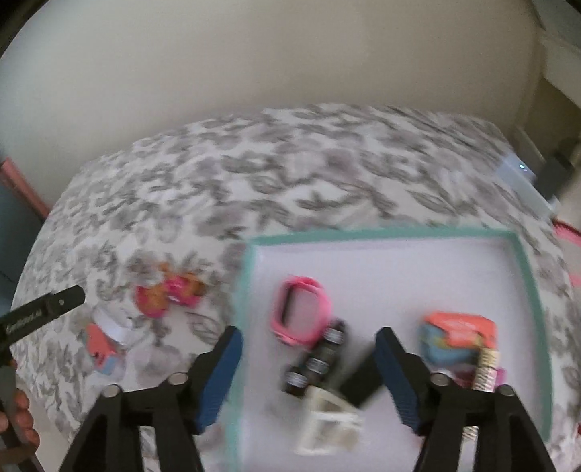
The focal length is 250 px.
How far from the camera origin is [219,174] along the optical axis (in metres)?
0.365

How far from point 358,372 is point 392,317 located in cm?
7.3

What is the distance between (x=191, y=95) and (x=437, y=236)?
578mm

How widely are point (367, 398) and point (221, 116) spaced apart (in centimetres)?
56.9

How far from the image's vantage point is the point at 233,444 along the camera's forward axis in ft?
0.464

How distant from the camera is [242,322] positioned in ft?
0.680

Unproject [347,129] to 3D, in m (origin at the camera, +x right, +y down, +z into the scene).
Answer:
(0.091, -0.177, 0.374)

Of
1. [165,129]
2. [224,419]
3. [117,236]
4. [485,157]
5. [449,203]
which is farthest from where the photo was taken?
[165,129]

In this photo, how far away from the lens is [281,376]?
188mm

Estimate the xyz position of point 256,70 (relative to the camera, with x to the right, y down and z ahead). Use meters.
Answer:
(-0.075, -0.349, 0.431)

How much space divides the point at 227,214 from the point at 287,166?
0.107 metres

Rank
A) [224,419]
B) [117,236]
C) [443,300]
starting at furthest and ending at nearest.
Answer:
[117,236], [443,300], [224,419]

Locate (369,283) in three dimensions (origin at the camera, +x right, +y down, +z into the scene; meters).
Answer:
(0.074, 0.044, 0.221)

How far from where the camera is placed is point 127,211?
0.375 metres

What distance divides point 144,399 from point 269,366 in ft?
0.498

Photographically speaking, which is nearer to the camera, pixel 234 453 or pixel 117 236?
pixel 234 453

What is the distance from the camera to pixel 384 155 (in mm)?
323

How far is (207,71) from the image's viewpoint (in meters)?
0.439

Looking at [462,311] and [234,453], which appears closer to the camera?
[234,453]

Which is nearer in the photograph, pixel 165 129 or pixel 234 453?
pixel 234 453

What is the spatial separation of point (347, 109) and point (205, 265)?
1.215ft

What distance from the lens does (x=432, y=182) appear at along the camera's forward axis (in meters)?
0.282

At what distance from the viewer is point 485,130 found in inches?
13.44
